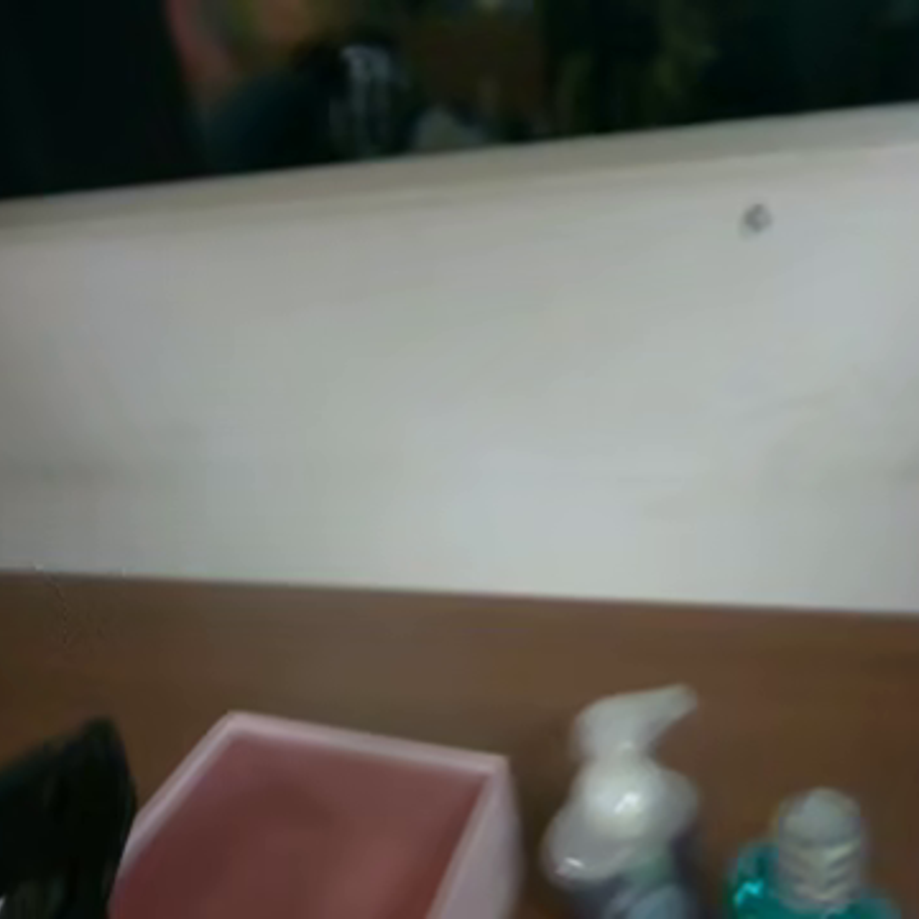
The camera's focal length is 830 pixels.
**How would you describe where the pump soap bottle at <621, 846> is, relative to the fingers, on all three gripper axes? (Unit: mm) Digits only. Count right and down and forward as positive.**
45, 265, 213

